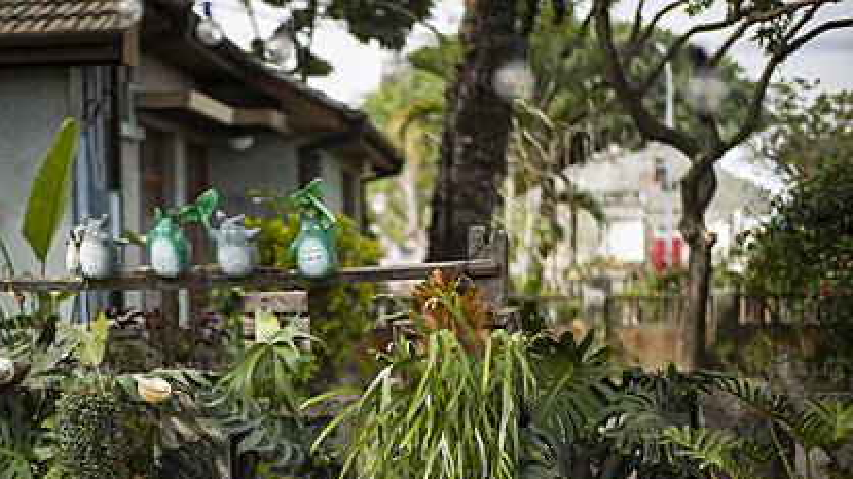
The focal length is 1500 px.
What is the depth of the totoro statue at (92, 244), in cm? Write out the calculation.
Edge pixels: (92, 217), (92, 280)
Real span ~ 25.7 cm
Apparent span = 280 - 217 = 63 px
Distance = focal length * real span / apparent span = 1500 * 25.7 / 63 = 611.9 cm
